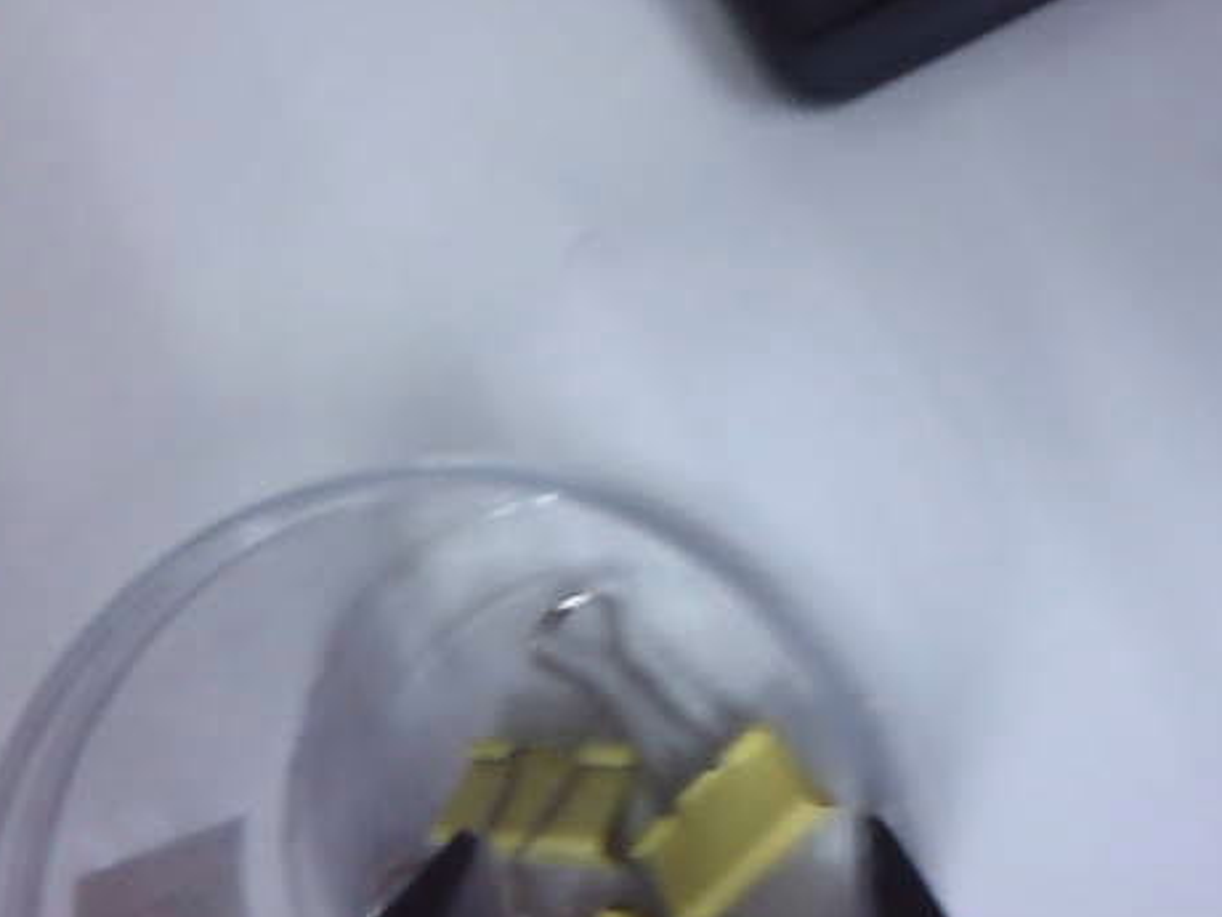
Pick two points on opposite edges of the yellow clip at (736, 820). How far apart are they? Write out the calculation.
True span: about 2.4 cm
Opposite edges: (662, 896), (795, 762)
Span in the image = sqrt((795 - 662)^2 + (896 - 762)^2) = 189 px
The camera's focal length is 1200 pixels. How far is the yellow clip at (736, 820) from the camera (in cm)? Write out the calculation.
Distance from the camera = focal length * true span / span in the image = 1200 * 2.4 / 189 = 15.2 cm
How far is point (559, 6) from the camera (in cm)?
19.9
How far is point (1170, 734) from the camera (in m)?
0.174
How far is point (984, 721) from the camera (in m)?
0.177
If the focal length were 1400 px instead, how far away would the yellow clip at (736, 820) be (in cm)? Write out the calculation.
Distance from the camera = focal length * true span / span in the image = 1400 * 2.4 / 189 = 17.8 cm
